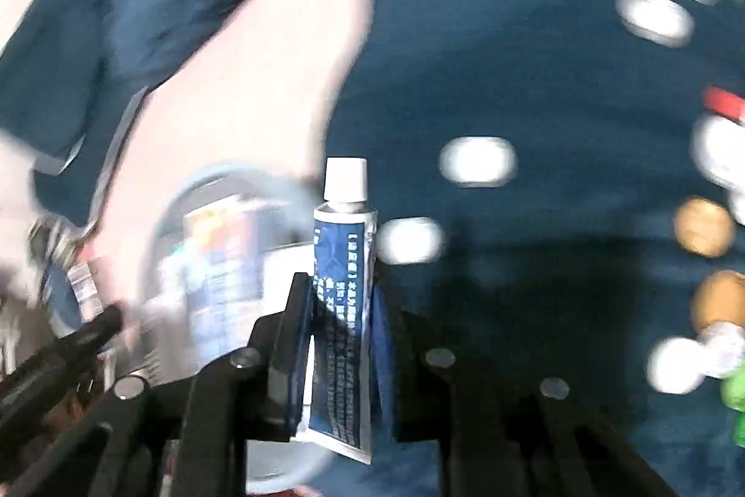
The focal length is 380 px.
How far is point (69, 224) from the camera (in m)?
0.588
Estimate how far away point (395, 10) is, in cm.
32.0
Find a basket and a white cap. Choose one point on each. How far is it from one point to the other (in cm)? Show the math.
Basket: pixel (176, 208), depth ~ 31.6 cm
White cap: pixel (347, 180), depth ~ 10.8 cm
Difference in the image plane ~ 14.8 cm
Depth difference = 31.6 - 10.8 = 20.8 cm
Straight-line distance = sqrt(difference in the image plane**2 + depth difference**2) = sqrt(14.8**2 + 20.8**2) = 25.5 cm
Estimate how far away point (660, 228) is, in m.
0.152
